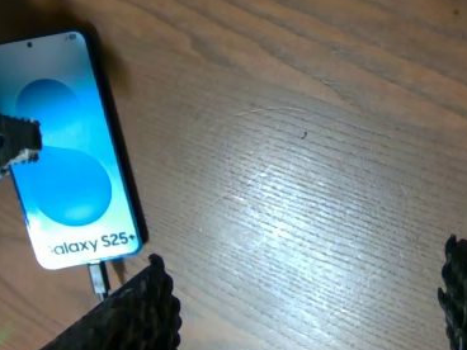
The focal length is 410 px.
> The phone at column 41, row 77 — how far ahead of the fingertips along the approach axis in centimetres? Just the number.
17.7
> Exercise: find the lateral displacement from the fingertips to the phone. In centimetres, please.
left by 16.1
